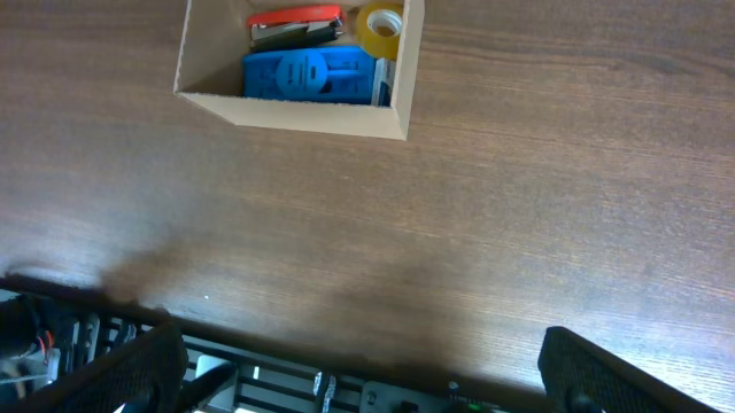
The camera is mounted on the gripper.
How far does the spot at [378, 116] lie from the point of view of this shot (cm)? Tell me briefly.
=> Close to 30.3 cm.
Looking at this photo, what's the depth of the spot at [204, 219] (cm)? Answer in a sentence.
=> The depth is 41.6 cm.
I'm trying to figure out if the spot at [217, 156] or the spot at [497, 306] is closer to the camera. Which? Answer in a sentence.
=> I'd say the spot at [497, 306].
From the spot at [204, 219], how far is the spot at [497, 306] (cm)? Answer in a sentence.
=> It comes to 32.1 cm.
